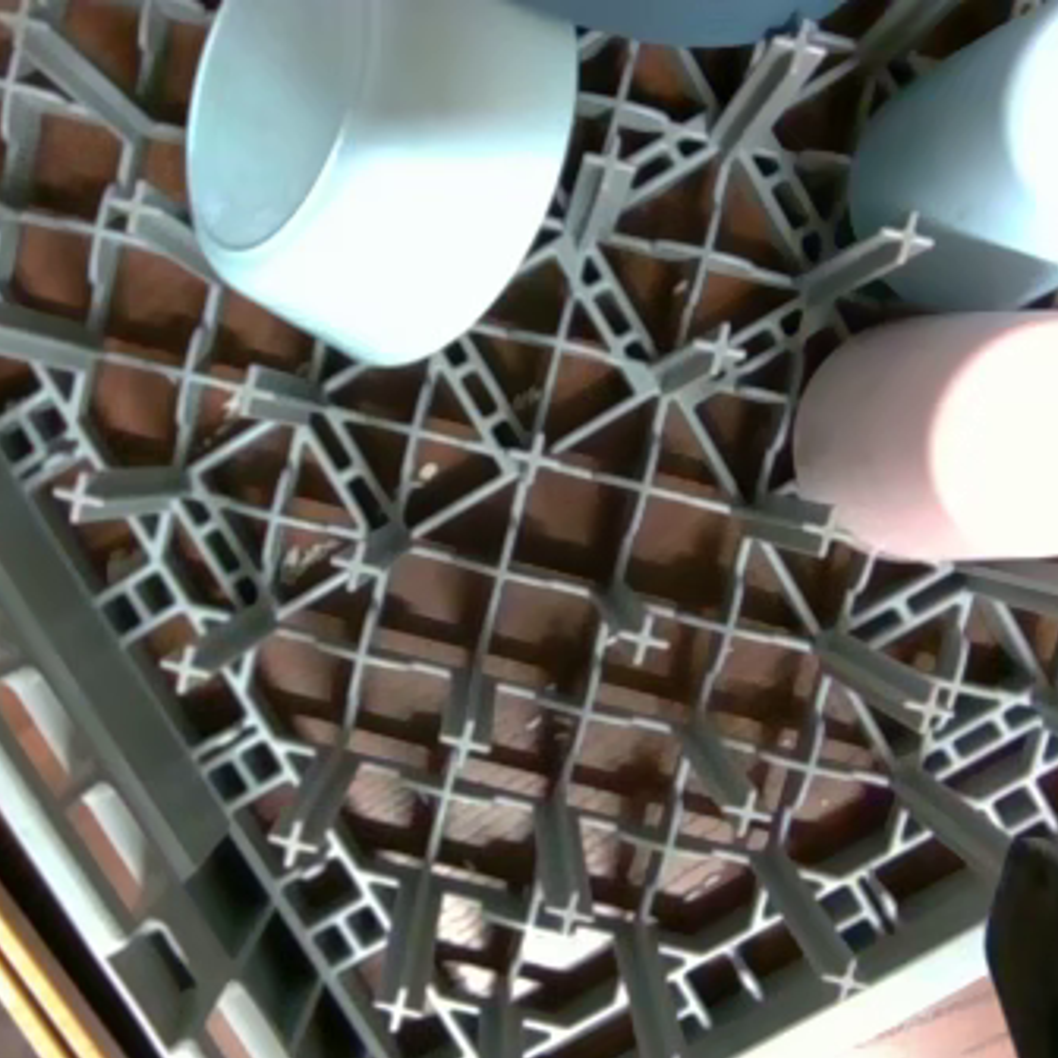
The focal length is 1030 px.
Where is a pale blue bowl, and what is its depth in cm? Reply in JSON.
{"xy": [373, 159], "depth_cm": 22.8}
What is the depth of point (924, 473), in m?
0.247
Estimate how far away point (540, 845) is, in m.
0.323
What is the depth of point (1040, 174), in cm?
23.8
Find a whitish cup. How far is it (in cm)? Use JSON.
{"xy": [987, 426], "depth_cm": 23.9}
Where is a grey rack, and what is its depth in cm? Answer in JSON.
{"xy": [514, 631], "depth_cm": 35.0}
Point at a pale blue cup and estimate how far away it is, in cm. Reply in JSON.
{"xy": [1050, 127], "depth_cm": 23.4}
